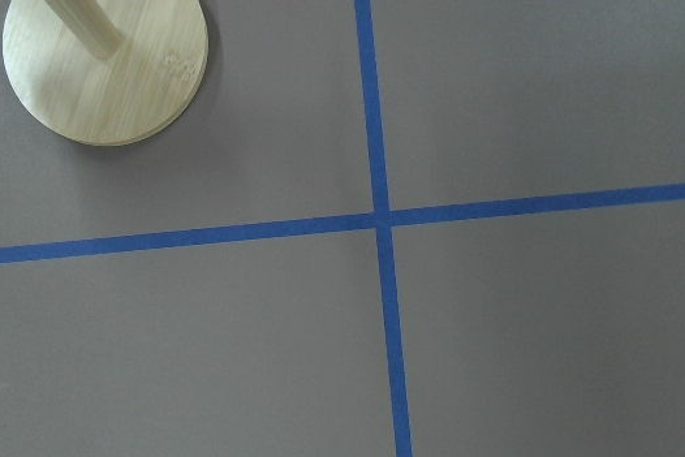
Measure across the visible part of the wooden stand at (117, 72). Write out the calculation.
Actual size ≈ 12.1 cm
Edge pixels: (8, 72), (202, 72)
Size in the image = 202 - 8 = 194 px
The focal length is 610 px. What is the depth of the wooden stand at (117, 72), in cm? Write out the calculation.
Distance = focal length × actual size / size in the image = 610 × 12.1 / 194 = 38.0 cm
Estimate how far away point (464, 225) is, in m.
0.383
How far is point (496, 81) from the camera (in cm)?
38.2
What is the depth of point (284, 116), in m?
0.385
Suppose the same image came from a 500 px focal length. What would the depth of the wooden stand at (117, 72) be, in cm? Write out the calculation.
Distance = focal length × actual size / size in the image = 500 × 12.1 / 194 = 31.2 cm
